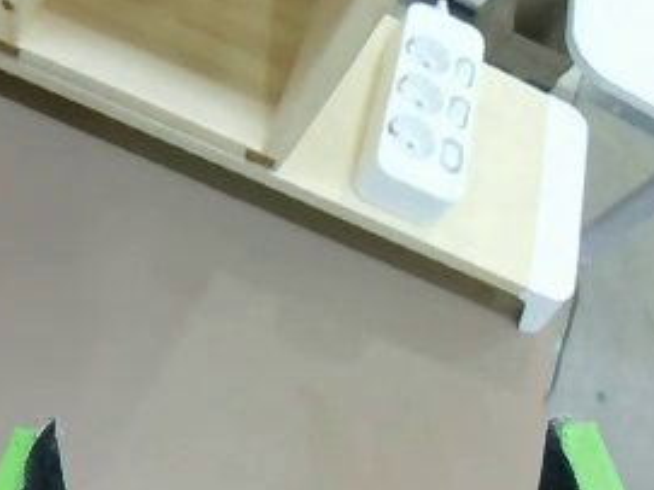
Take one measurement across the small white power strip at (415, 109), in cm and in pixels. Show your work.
Actual size ≈ 7.2 cm
Edges: (382, 100), (473, 126)
Size in the image = √((473 - 382)² + (126 - 100)²) = 95 px
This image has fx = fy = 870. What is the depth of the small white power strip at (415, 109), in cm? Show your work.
Depth = focal length × actual size / size in the image = 870 × 7.2 / 95 = 65.9 cm
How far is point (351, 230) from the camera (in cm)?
66.6
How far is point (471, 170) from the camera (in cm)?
66.9
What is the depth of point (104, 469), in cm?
52.2
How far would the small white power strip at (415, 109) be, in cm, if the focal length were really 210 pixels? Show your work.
Depth = focal length × actual size / size in the image = 210 × 7.2 / 95 = 15.9 cm
